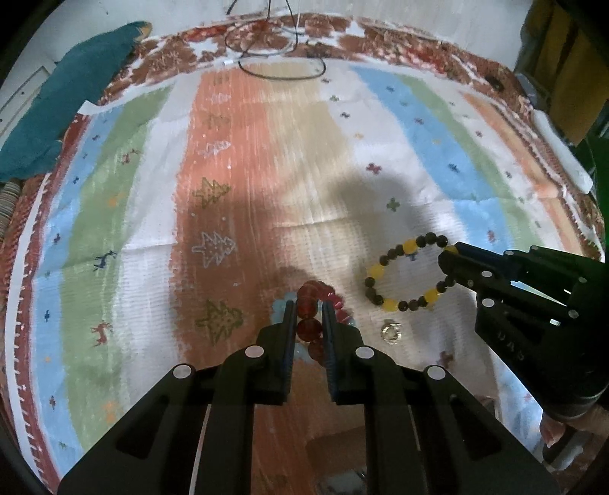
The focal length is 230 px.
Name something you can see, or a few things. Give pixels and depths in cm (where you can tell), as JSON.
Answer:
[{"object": "small silver ring", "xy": [391, 332]}, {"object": "striped cloth", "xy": [342, 171], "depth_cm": 25.5}]

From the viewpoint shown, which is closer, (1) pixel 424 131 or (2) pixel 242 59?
(1) pixel 424 131

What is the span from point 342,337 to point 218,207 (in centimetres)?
18.5

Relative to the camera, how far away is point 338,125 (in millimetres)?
291

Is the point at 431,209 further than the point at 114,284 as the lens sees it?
Yes

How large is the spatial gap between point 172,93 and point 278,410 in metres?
0.51

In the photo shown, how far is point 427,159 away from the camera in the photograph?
0.925ft

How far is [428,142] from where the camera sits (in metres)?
0.30

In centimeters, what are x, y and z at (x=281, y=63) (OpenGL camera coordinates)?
(-5.7, 39.0, -37.0)

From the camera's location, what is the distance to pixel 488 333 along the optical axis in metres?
0.08

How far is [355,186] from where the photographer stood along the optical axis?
0.25 meters

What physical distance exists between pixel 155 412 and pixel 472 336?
0.26 meters

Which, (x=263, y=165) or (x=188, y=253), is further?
(x=263, y=165)

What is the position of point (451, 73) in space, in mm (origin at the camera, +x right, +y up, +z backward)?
(470, 582, -489)

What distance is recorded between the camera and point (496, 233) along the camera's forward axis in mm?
243

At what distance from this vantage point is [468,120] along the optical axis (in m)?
0.38

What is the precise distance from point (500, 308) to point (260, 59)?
22.34 inches

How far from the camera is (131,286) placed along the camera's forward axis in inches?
6.91
